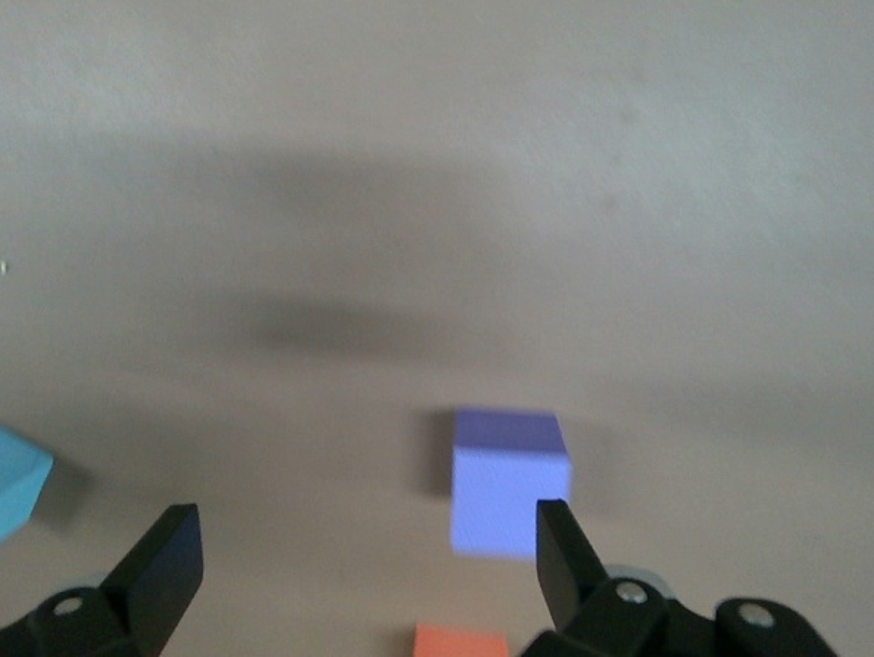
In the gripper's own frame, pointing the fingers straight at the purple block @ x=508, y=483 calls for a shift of 6.6 cm right and 5.0 cm down.
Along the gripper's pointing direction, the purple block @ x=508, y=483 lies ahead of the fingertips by 13.1 cm.
